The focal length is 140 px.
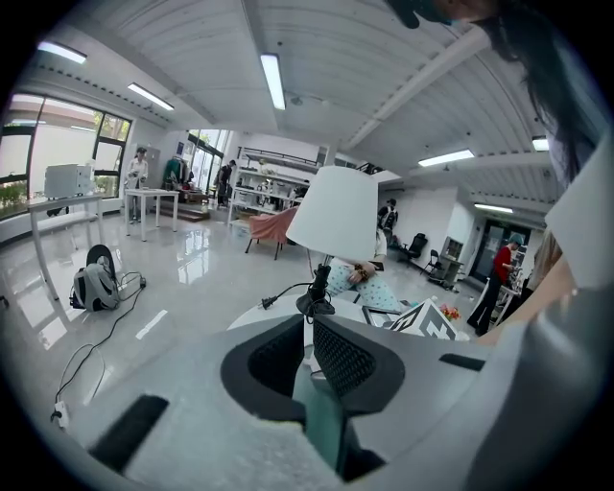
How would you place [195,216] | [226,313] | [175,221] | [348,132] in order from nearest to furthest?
[226,313] → [175,221] → [348,132] → [195,216]

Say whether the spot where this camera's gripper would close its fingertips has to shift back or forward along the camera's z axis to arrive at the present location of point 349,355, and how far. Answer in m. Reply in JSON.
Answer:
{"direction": "back", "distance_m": 0.039}

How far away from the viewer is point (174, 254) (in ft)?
5.050

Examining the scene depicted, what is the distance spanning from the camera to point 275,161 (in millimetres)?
3136

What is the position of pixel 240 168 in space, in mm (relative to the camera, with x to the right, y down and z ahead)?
(-1514, -1718, 2894)

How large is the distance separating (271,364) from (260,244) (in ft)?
9.306

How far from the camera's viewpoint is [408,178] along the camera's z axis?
150.97 inches

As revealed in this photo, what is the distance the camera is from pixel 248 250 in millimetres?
2305

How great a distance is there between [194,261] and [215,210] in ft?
8.264

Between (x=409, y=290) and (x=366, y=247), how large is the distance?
306.5 centimetres

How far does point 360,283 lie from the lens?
97.4cm

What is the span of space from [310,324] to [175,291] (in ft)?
4.657

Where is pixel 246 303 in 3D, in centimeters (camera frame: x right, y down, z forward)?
(-55.5, 54.0, 120.4)

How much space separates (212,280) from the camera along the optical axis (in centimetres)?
135.2

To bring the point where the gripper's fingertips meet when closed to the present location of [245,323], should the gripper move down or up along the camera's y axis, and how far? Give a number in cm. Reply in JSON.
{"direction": "down", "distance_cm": 12.2}

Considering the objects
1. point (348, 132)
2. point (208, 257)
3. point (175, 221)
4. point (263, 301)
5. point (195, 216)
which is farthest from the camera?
point (195, 216)

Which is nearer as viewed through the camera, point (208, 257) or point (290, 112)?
point (208, 257)

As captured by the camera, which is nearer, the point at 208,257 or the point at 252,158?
the point at 208,257

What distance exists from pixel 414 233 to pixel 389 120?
377.3 centimetres

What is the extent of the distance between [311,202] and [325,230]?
6.3cm

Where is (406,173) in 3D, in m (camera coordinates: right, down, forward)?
(3.003, -2.162, 3.647)

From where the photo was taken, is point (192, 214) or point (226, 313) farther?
point (192, 214)

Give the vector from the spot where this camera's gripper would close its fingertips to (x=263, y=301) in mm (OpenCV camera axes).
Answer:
(-118, 91, 232)

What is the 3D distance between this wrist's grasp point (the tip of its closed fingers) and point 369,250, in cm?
20.0

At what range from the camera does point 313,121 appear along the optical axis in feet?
8.746

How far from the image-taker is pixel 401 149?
8.898ft

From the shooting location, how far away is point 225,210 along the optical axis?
12.010ft
